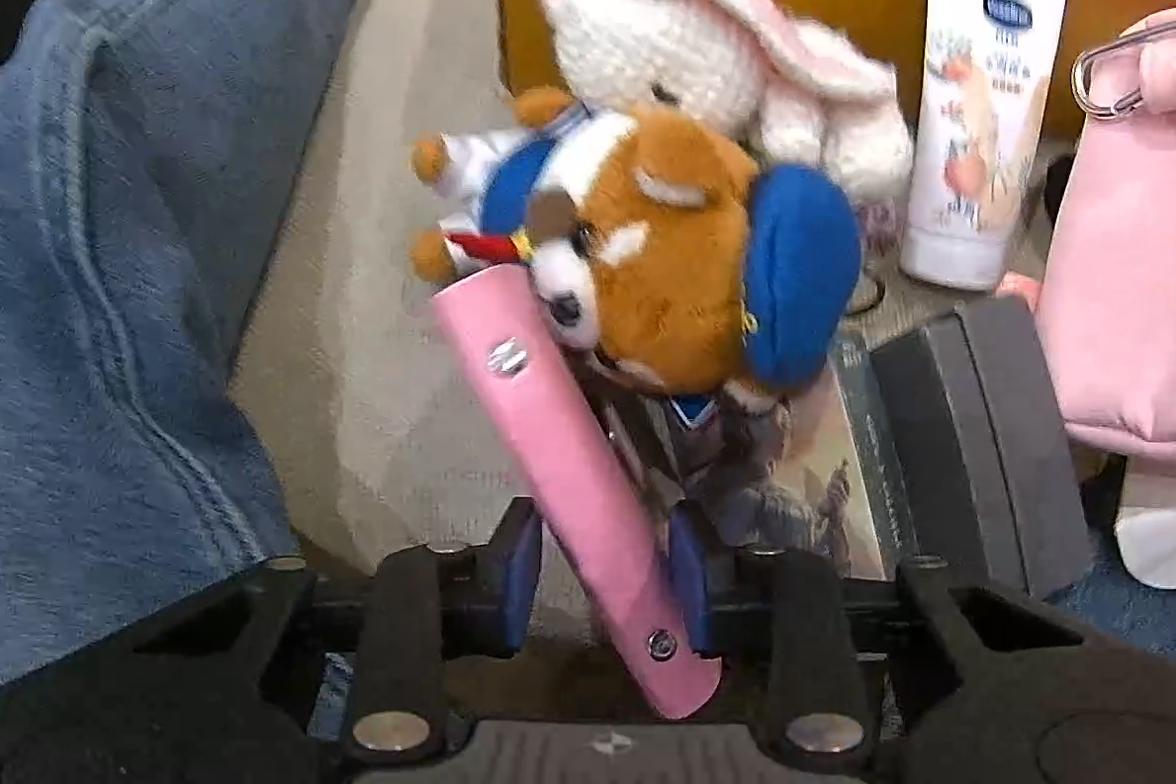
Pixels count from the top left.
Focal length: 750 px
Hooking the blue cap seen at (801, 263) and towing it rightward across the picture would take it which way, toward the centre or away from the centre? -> away from the centre
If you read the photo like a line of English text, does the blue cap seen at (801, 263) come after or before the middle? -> after
